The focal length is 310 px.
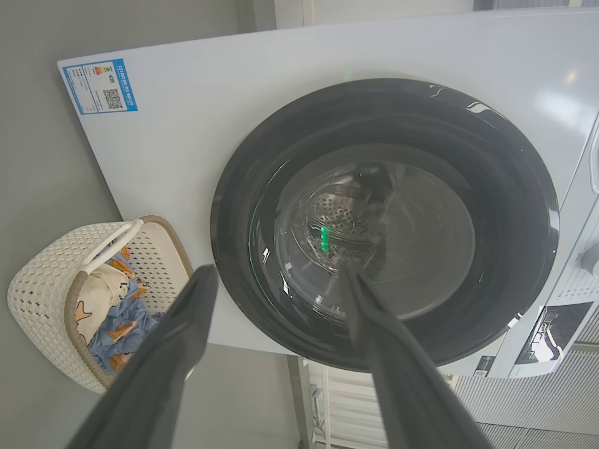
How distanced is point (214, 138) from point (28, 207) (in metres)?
0.27

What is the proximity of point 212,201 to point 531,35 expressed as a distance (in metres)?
0.43

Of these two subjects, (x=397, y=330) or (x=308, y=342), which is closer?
(x=397, y=330)

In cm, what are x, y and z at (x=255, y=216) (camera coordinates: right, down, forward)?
(-6.2, -1.1, 43.6)

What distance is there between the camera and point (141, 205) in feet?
1.64

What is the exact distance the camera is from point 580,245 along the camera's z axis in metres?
0.41

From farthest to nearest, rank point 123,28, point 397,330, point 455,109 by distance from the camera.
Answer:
1. point 123,28
2. point 455,109
3. point 397,330

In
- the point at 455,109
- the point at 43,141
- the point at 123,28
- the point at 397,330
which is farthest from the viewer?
the point at 123,28

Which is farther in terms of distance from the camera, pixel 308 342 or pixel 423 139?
pixel 308 342

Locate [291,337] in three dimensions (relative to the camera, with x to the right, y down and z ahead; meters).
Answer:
(-0.013, 0.197, 0.540)

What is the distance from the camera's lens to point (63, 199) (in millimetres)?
440

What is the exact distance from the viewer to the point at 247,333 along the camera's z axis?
0.64 m

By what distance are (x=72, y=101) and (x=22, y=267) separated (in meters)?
0.24

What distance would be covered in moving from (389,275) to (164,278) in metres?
0.40

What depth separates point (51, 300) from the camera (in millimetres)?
339

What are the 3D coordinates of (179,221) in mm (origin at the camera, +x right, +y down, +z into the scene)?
(-199, -4, 503)

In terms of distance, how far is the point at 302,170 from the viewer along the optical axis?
414 mm

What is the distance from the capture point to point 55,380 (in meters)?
0.43

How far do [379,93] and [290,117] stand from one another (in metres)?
0.10

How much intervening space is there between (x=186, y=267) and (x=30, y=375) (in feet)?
0.85

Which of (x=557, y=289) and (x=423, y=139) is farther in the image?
(x=557, y=289)

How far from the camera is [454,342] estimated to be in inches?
19.00

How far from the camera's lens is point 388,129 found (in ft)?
1.17
